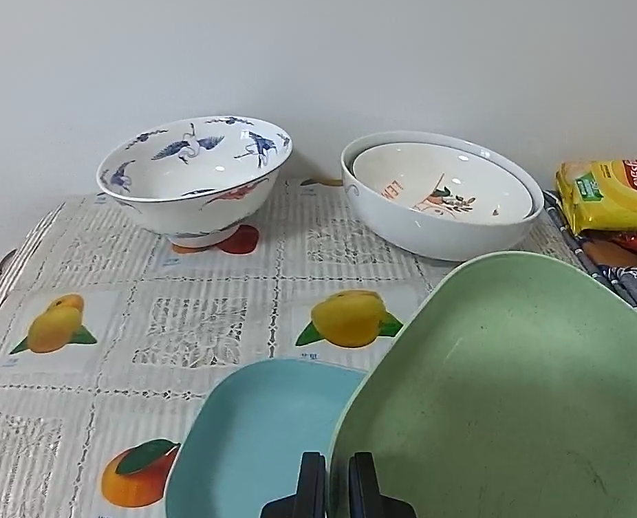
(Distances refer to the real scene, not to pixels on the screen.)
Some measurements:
Query: What is the Euclidean distance between point x=332, y=336 and point x=489, y=419?
Result: Around 168 millimeters.
Query: What's the camera's distance to point x=366, y=483?
Result: Its depth is about 91 millimeters.
Query: Depth reading at point x=332, y=336?
Result: Estimated at 295 millimeters.
